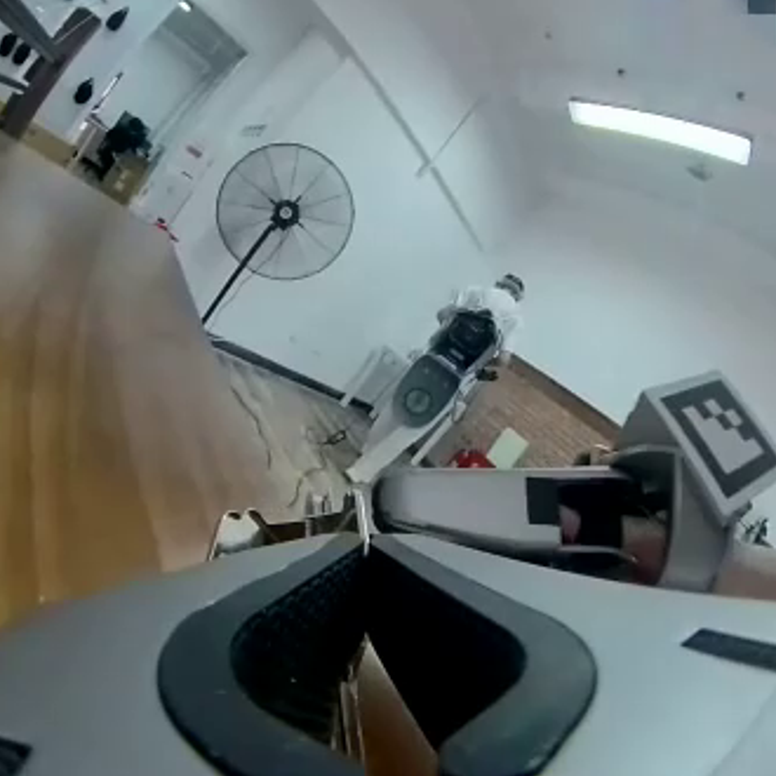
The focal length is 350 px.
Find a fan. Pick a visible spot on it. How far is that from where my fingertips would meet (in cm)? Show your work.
Where the fingertips would meet: at (389, 518), depth: about 11.0 cm
Fan: at (283, 203), depth: about 192.4 cm
Forward = object depth - fingertip depth = 192.4 - 11.0 = 181.4 cm
Right of the fingertips: about -47.9 cm
Down from the fingertips: about -94.1 cm
Distance = sqrt(forward^2 + right^2 + down^2) = sqrt(181.4^2 + (-47.9)^2 + (-94.1)^2) = 209.9 cm
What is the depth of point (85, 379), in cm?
19.5
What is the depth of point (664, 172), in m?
2.255
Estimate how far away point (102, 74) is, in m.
2.332
